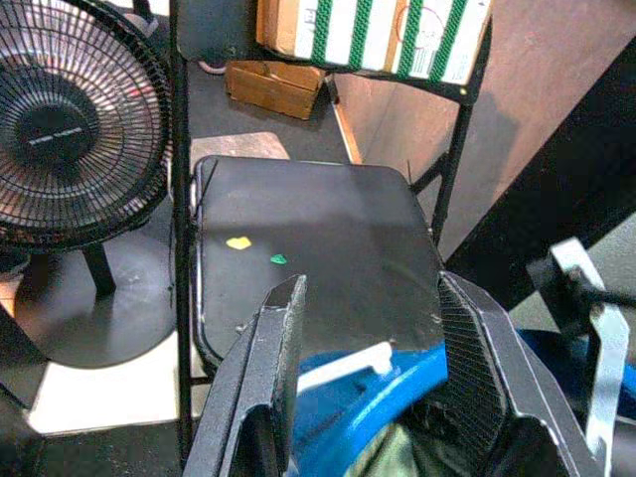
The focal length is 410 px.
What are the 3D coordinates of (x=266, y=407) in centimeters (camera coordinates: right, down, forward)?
(-1.0, 2.9, 6.9)

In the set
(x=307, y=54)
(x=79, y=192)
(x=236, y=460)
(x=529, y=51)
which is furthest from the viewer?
(x=529, y=51)

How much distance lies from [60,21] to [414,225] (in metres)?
0.547

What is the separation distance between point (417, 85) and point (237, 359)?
504 mm

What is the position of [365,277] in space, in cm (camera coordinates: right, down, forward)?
(6.0, 5.9, 57.2)

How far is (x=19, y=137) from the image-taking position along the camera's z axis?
47.1 centimetres

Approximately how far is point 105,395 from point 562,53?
96.9cm

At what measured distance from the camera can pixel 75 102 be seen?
0.489 meters

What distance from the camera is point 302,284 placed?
108 mm

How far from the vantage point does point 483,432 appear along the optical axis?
76mm

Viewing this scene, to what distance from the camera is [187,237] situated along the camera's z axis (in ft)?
1.797

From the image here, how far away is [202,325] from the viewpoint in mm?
475

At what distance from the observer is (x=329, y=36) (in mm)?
432

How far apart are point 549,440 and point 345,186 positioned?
0.625m

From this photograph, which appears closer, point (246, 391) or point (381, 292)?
point (246, 391)

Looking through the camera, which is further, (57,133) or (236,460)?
(57,133)

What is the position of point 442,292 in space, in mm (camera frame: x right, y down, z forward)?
(31, 15, 106)

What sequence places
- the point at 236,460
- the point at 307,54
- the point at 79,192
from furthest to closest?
1. the point at 79,192
2. the point at 307,54
3. the point at 236,460

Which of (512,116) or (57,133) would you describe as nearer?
(57,133)

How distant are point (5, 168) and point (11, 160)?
0.013m

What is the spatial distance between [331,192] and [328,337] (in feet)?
0.832

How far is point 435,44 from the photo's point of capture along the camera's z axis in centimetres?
47.4

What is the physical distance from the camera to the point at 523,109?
26.20 inches
